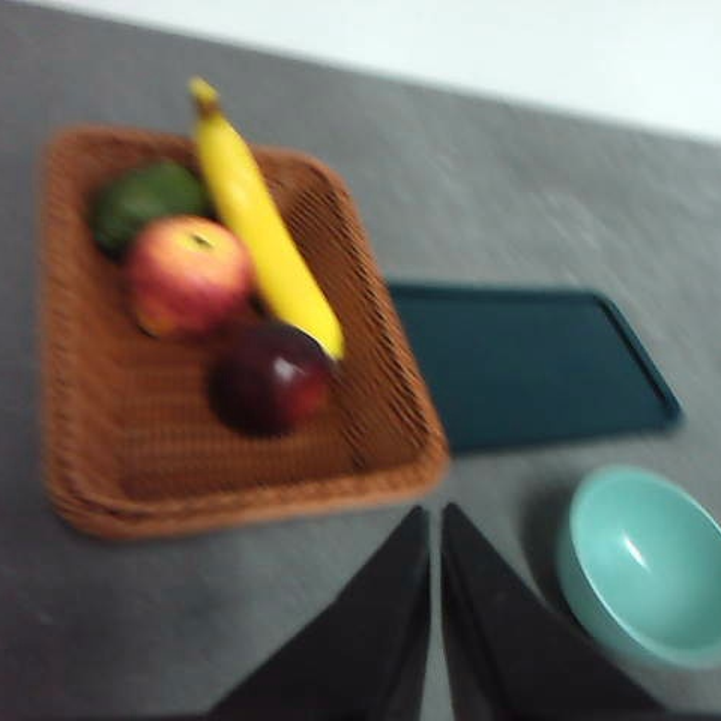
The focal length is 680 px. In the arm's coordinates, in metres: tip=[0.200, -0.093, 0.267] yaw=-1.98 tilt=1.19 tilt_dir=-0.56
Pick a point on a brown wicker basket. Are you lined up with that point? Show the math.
Brown wicker basket: at (86, 437)
Where the gripper would land if lowered straight down: below the picture
Gap right in the picture ≈ -0.105 m
Gap up in the picture ≈ 0.137 m
Picture right, in the arm's axes = (cos(yaw), sin(yaw)) = (cos(-1.98), sin(-1.98)) = (-0.398, -0.917)
Picture up, in the arm's axes = (-sin(yaw), cos(yaw)) = (0.917, -0.398)
Move = gap right · picture right + gap up · picture up = -0.105 · (-0.398, -0.917) + 0.137 · (0.917, -0.398) = (0.167, 0.042) m
Goal = tip + move = (0.200, -0.093) + (0.167, 0.042) = (0.367, -0.051) m
Distance to move = √(0.167² + 0.042²) = 0.172 m
Lined up (within 0.02 m)? 0.172 ≥ 0.02, so no
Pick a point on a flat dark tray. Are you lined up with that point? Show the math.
Flat dark tray: at (521, 362)
Where the gripper would land if lowered straight down: below the picture
Gap right in the picture ≈ 0.160 m
Gap up in the picture ≈ 0.329 m
Picture right, in the arm's axes = (cos(yaw), sin(yaw)) = (cos(-1.98), sin(-1.98)) = (-0.398, -0.917)
Picture up, in the arm's axes = (-sin(yaw), cos(yaw)) = (0.917, -0.398)
Move = gap right · picture right + gap up · picture up = 0.160 · (-0.398, -0.917) + 0.329 · (0.917, -0.398) = (0.238, -0.278) m
Goal = tip + move = (0.200, -0.093) + (0.238, -0.278) = (0.438, -0.371) m
Distance to move = √(0.238² + (-0.278)²) = 0.366 m
Lined up (within 0.02 m)? 0.366 ≥ 0.02, so no
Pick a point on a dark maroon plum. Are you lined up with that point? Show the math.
Dark maroon plum: at (271, 377)
Where the gripper would land if lowered straight down: below the picture
Gap right in the picture ≈ -0.031 m
Gap up in the picture ≈ 0.189 m
Picture right, in the arm's axes = (cos(yaw), sin(yaw)) = (cos(-1.98), sin(-1.98)) = (-0.398, -0.917)
Picture up, in the arm's axes = (-sin(yaw), cos(yaw)) = (0.917, -0.398)
Move = gap right · picture right + gap up · picture up = -0.031 · (-0.398, -0.917) + 0.189 · (0.917, -0.398) = (0.186, -0.047) m
Goal = tip + move = (0.200, -0.093) + (0.186, -0.047) = (0.386, -0.140) m
Distance to move = √(0.186² + (-0.047)²) = 0.192 m
Lined up (within 0.02 m)? 0.192 ≥ 0.02, so no
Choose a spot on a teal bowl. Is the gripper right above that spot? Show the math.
Teal bowl: at (654, 588)
Where the gripper would land if lowered straight down: below the picture
Gap right in the picture ≈ 0.244 m
Gap up in the picture ≈ 0.156 m
Picture right, in the arm's axes = (cos(yaw), sin(yaw)) = (cos(-1.98), sin(-1.98)) = (-0.398, -0.917)
Picture up, in the arm's axes = (-sin(yaw), cos(yaw)) = (0.917, -0.398)
Move = gap right · picture right + gap up · picture up = 0.244 · (-0.398, -0.917) + 0.156 · (0.917, -0.398) = (0.046, -0.286) m
Goal = tip + move = (0.200, -0.093) + (0.046, -0.286) = (0.246, -0.379) m
Distance to move = √(0.046² + (-0.286)²) = 0.290 m
Lined up (within 0.02 m)? 0.290 ≥ 0.02, so no
